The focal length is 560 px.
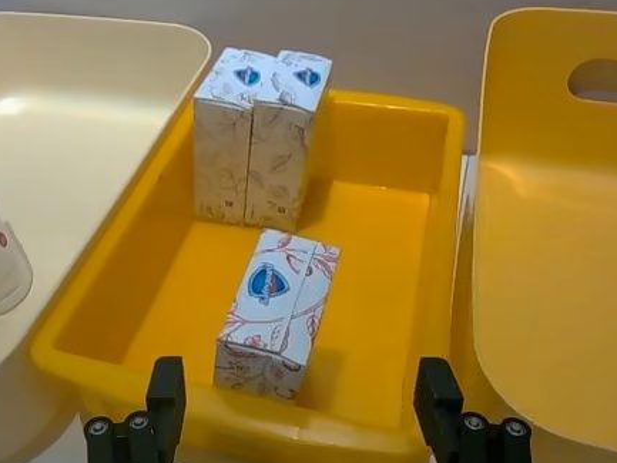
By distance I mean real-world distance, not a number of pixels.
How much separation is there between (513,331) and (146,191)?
9.11 inches

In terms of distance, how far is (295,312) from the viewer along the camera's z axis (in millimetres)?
215

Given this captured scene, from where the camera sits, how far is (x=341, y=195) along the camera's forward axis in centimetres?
41.3

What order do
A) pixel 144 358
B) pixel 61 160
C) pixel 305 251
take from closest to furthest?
pixel 305 251 < pixel 144 358 < pixel 61 160

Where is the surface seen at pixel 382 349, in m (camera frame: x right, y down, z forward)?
(0.042, 0.069, 0.325)

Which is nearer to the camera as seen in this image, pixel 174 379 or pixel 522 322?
pixel 174 379

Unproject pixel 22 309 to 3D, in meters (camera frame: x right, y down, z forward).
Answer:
(-0.183, 0.050, 0.341)

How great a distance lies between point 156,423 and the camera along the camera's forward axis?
0.15 m

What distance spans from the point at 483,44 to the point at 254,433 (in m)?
0.31

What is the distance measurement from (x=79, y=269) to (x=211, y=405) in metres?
0.10

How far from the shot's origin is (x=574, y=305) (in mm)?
354

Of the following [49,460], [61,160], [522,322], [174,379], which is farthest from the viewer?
[61,160]

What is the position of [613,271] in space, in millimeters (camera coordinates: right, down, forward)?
(196, 26, 373)

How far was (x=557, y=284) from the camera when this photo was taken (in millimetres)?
365

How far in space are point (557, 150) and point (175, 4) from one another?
0.30m

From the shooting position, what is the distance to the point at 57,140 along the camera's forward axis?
1.525ft

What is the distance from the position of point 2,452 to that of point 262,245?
170mm

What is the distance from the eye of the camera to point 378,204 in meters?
0.41

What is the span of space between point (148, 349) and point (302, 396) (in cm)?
9.4

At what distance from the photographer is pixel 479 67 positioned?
408 millimetres

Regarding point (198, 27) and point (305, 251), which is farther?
point (198, 27)

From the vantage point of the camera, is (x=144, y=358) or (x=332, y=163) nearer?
(x=144, y=358)

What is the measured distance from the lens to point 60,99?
498 millimetres
